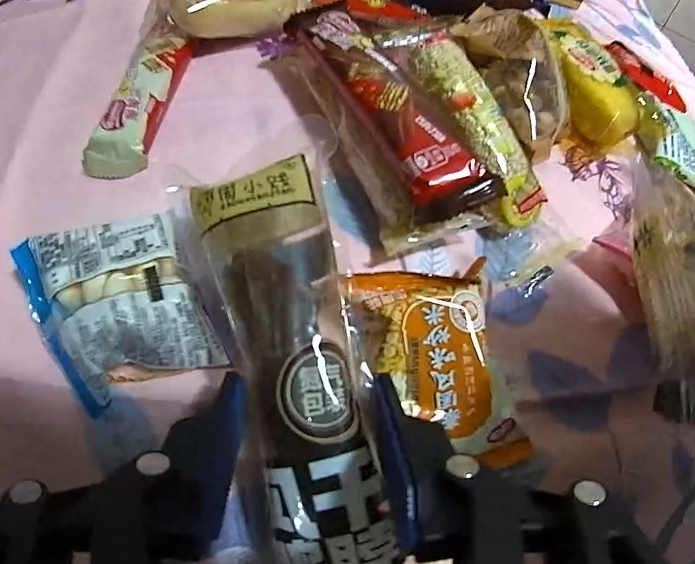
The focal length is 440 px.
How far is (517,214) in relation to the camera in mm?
168

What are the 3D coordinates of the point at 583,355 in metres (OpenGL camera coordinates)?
(0.101, -0.031, -0.164)

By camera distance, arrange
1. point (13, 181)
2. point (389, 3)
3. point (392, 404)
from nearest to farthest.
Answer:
point (392, 404) < point (13, 181) < point (389, 3)

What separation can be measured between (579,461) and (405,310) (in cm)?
9.8

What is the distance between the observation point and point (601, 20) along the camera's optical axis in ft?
0.990

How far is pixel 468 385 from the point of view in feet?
0.451

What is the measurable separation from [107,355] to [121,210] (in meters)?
0.068

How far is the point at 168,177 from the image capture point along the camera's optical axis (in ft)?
0.560

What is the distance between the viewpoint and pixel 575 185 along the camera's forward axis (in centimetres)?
20.2

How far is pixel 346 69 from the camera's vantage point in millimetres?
160

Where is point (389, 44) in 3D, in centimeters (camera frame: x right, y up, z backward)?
(2.0, 10.4, -17.0)

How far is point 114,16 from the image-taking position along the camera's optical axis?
21.3 centimetres

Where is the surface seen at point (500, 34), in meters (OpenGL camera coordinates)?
(0.073, 0.112, -0.167)

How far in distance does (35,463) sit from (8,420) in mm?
21

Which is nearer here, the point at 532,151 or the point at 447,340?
the point at 447,340

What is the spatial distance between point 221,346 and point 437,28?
0.547 ft

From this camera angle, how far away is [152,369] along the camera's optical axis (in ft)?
0.437

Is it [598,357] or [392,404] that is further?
[598,357]

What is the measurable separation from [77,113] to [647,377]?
1.009 feet

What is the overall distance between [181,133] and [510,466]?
7.75 inches

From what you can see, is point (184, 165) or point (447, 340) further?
point (184, 165)

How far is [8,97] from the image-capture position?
17.9cm

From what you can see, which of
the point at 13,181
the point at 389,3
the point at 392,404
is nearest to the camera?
the point at 392,404
